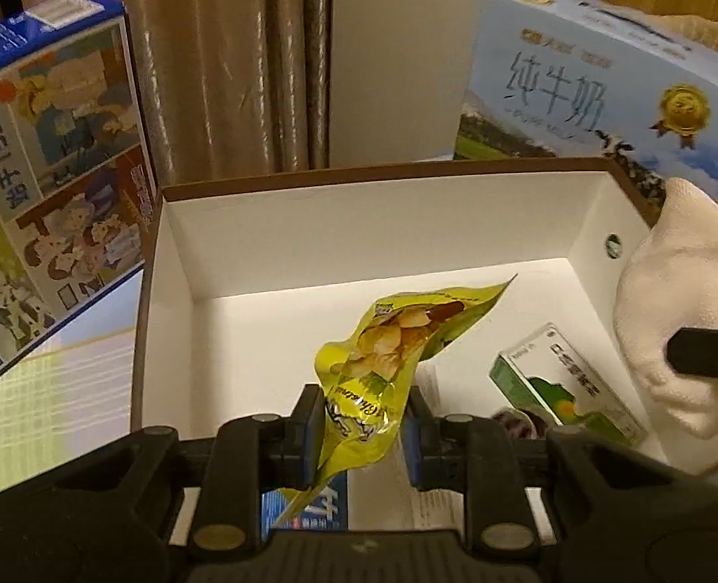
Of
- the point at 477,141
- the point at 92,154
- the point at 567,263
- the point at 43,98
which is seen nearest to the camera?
the point at 43,98

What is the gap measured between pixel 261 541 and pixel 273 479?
38 mm

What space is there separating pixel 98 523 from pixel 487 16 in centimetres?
45.4

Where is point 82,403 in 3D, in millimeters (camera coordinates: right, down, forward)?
(-206, 84, 320)

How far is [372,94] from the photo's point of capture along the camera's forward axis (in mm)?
1047

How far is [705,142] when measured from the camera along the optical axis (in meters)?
0.335

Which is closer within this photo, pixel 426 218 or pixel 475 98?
pixel 426 218

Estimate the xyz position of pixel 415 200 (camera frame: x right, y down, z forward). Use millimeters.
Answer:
(40, -65, 346)

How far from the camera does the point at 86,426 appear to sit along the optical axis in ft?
1.015

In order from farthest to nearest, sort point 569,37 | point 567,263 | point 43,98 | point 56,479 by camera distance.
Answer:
point 567,263 > point 569,37 > point 43,98 > point 56,479

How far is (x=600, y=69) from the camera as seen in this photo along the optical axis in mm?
356

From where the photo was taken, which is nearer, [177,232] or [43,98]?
[43,98]

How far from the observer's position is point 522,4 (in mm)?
357

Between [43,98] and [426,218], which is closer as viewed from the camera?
[43,98]

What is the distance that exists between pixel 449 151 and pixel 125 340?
2.094ft

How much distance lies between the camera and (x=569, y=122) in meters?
0.407

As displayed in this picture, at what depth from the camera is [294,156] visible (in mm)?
1377

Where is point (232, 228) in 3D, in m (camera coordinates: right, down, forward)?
(-0.089, -0.044, 0.337)

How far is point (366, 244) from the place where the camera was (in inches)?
14.74

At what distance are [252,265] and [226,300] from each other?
4.2 cm

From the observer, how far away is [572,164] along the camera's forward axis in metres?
0.348

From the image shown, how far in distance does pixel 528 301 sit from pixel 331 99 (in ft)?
3.513

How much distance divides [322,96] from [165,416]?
47.30 inches
